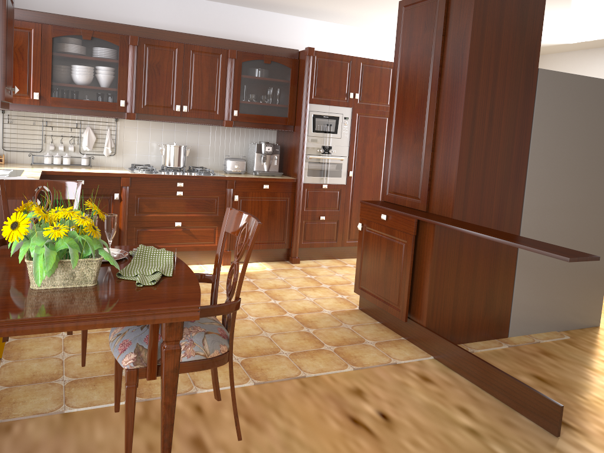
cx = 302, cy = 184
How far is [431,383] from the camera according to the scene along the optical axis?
8.90ft

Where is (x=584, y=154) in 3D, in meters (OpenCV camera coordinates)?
(1.91, -0.21, 3.53)

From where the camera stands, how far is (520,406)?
2.46 m

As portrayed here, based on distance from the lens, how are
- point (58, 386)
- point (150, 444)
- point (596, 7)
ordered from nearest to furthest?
1. point (150, 444)
2. point (58, 386)
3. point (596, 7)

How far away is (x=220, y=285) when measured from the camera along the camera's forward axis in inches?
162

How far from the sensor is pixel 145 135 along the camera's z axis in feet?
16.1

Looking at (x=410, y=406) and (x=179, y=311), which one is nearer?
(x=179, y=311)

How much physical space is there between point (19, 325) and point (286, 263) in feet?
12.5

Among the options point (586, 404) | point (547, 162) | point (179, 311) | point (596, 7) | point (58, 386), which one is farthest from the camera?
point (596, 7)

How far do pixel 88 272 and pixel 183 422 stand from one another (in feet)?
3.43

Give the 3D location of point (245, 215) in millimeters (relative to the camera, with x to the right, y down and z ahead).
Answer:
(-201, 110, 1856)

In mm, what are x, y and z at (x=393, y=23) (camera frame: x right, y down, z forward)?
(948, -1675, 5427)

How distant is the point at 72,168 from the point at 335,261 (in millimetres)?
2572

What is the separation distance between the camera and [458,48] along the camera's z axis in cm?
310

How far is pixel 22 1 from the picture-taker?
4.36m

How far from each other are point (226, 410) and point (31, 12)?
133 inches

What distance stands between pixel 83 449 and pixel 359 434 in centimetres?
109

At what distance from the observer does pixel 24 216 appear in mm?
1422

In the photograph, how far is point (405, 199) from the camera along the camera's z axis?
11.5 feet

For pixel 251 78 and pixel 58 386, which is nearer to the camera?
pixel 58 386

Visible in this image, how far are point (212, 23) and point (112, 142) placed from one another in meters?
1.49

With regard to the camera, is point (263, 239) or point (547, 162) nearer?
point (547, 162)

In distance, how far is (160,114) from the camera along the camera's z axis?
4490mm
